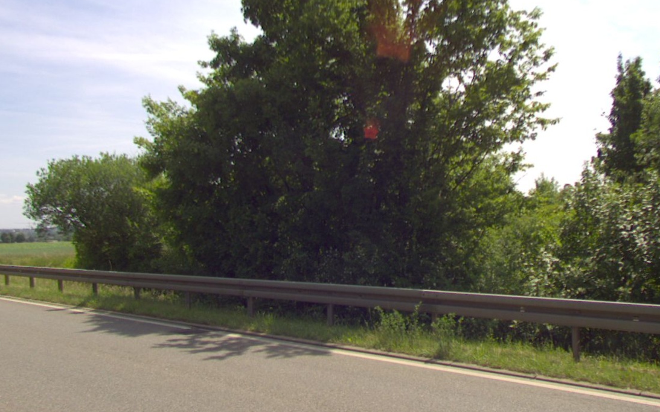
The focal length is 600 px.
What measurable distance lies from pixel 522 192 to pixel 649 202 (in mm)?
2277

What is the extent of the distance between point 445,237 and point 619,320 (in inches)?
205

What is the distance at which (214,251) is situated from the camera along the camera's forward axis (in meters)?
15.3

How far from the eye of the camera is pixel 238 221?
14554mm

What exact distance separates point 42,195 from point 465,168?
2956cm

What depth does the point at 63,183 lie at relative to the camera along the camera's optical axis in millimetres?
35209

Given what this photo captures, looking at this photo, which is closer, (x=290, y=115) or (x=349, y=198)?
(x=349, y=198)

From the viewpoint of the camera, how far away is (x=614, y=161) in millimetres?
22873

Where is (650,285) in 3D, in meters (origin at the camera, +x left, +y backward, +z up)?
(-5.30, -9.84, -1.27)

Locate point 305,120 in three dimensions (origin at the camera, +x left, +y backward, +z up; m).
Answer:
(0.57, -13.85, 1.89)

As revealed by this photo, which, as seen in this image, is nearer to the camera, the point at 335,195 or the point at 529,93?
the point at 529,93

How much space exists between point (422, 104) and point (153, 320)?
6.90m

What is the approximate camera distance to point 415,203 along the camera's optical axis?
44.8 ft

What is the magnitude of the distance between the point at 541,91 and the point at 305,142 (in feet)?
15.6

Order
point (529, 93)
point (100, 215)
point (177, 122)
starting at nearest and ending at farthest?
1. point (529, 93)
2. point (177, 122)
3. point (100, 215)

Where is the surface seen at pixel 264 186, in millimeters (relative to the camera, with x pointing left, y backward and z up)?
(1552, -14432, 448)

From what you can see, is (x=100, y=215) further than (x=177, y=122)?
Yes

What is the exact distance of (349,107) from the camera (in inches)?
518

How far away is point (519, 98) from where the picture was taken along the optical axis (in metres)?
12.1

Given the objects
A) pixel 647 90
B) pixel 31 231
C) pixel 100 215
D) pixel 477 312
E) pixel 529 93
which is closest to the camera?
pixel 477 312

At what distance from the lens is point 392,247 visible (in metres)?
12.5

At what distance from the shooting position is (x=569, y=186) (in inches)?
399

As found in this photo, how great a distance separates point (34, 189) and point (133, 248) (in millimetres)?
7123
